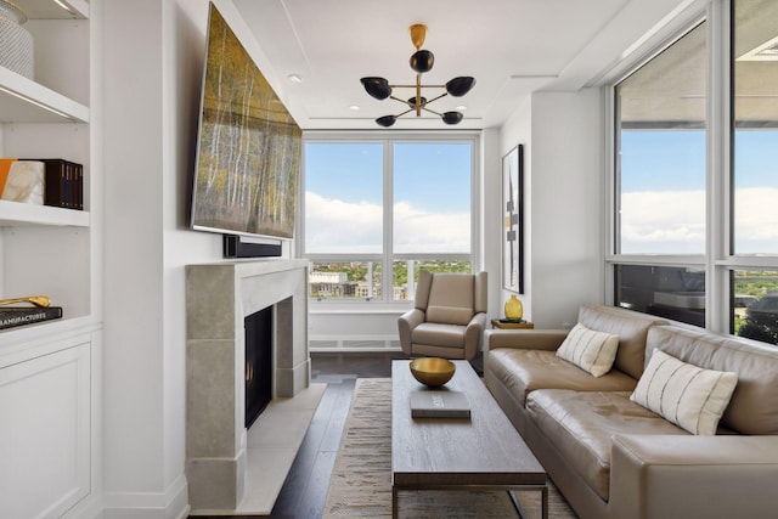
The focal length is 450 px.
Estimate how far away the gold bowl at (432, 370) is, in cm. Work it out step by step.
Edge pixels: (409, 370), (455, 370)
Physical size ≈ 26.7 cm
Size in pixels = 455 − 409 = 46 px
Distance from the camera = focal length × physical size / size in pixels = 450 × 26.7 / 46 = 261.2 cm
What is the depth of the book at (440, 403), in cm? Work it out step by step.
Edge pixels: (409, 403), (469, 403)
Physical size ≈ 30.4 cm
Size in pixels = 469 − 409 = 60 px
Distance from the camera = focal length × physical size / size in pixels = 450 × 30.4 / 60 = 228.0 cm
